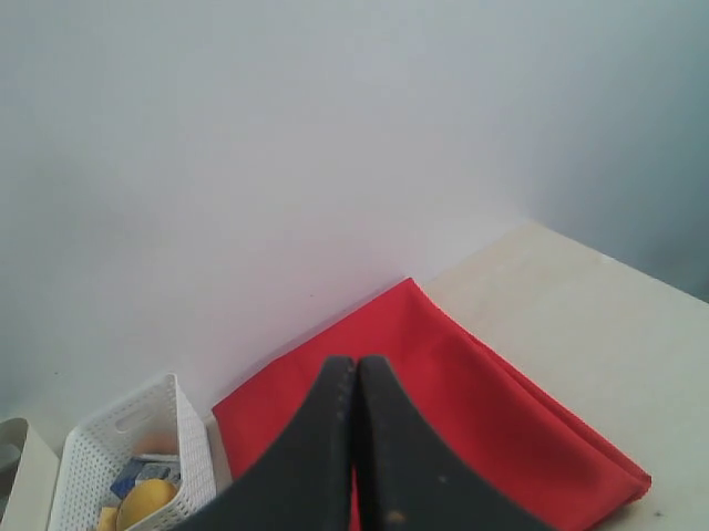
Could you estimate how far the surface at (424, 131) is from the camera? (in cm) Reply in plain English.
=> It's roughly 68.4 cm from the lens.
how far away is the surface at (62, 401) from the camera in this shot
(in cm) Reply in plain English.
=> Its depth is about 65.7 cm.
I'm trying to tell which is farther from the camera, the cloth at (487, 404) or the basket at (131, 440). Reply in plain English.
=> That's the basket.
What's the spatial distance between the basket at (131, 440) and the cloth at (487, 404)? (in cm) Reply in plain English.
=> My estimate is 45.7 cm.
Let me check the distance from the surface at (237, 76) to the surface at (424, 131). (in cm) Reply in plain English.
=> Somewhere around 24.0 cm.
